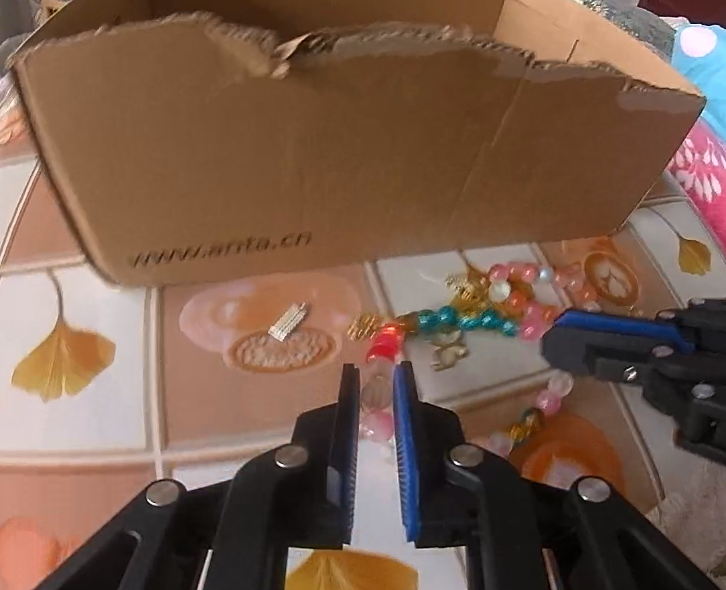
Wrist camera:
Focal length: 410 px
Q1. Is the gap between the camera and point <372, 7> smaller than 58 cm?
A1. yes

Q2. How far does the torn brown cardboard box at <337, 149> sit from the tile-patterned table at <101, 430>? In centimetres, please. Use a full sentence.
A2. Going straight from the tile-patterned table at <101, 430> to the torn brown cardboard box at <337, 149> covers 13.4 cm.

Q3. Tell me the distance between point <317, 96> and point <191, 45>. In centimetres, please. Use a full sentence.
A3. The segment joining point <317, 96> and point <191, 45> has a length of 4.0 cm.

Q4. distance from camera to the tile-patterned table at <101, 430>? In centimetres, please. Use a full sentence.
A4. In this image, the depth of the tile-patterned table at <101, 430> is roughly 12.7 cm.

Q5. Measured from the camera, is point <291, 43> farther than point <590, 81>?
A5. no

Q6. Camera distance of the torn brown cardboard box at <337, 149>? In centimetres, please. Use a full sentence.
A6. The camera is separated from the torn brown cardboard box at <337, 149> by 13.0 cm.

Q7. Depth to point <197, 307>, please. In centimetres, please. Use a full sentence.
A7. From where the picture was taken, point <197, 307> is about 16.5 cm away.

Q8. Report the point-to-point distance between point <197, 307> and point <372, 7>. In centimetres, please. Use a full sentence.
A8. The actual distance between point <197, 307> and point <372, 7> is close to 26.1 cm.

